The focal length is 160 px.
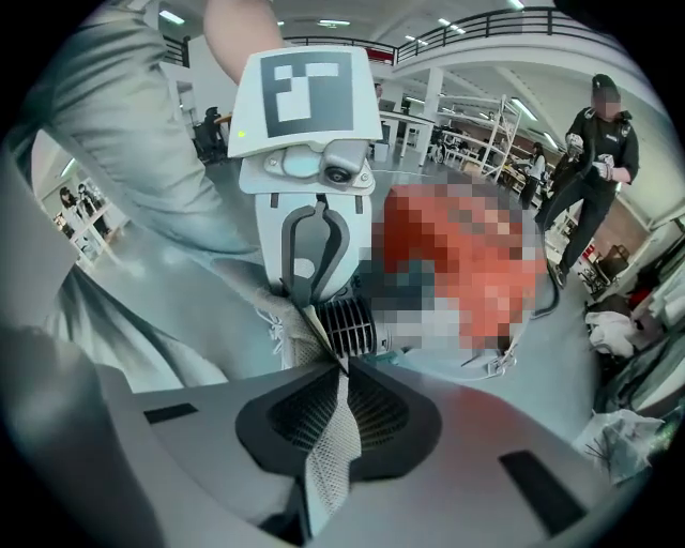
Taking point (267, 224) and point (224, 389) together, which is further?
point (267, 224)

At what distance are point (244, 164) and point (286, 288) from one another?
101 mm

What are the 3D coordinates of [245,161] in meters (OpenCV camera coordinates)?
(-0.069, -0.085, 0.092)

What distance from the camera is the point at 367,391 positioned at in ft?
0.260

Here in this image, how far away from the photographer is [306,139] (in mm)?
71

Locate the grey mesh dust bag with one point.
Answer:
(287, 321)

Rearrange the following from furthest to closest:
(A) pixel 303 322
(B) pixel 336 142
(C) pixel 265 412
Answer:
(A) pixel 303 322
(B) pixel 336 142
(C) pixel 265 412

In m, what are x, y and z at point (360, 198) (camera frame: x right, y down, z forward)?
(0.015, -0.064, 0.122)

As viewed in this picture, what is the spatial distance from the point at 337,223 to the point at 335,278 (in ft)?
0.161

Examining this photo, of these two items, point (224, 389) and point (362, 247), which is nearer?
point (224, 389)

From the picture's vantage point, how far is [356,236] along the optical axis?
5.25 inches

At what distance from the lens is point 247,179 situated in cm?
9.7

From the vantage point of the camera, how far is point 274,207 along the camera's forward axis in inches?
4.39

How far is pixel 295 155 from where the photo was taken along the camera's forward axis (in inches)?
3.44

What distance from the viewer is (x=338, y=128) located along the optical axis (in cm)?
7.0

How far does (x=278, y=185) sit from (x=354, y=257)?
83mm

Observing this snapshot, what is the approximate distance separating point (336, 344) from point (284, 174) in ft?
0.436

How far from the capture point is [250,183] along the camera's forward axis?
0.099 metres
